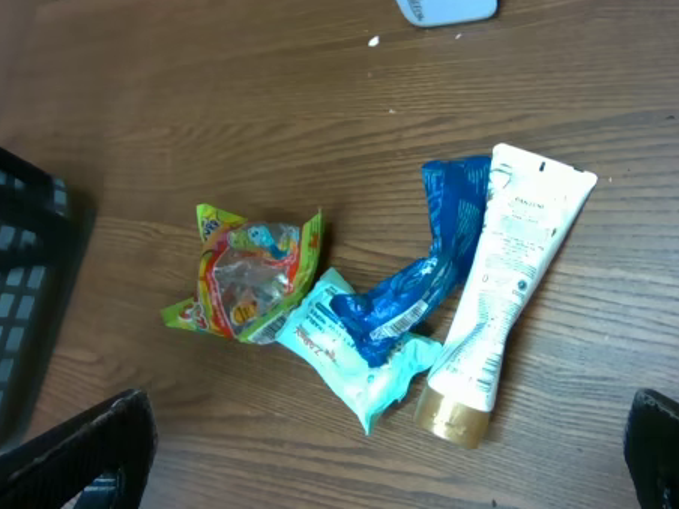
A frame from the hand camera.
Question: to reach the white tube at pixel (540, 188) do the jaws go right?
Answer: Yes

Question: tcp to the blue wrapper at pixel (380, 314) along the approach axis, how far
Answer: About 23 cm, forward only.

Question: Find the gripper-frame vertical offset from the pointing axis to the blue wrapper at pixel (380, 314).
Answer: Move the gripper 13 cm down.

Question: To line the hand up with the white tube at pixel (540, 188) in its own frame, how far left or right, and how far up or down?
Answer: It's 11 cm right and 4 cm down.

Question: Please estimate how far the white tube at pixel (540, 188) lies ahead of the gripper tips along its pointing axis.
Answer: About 26 cm along the axis.

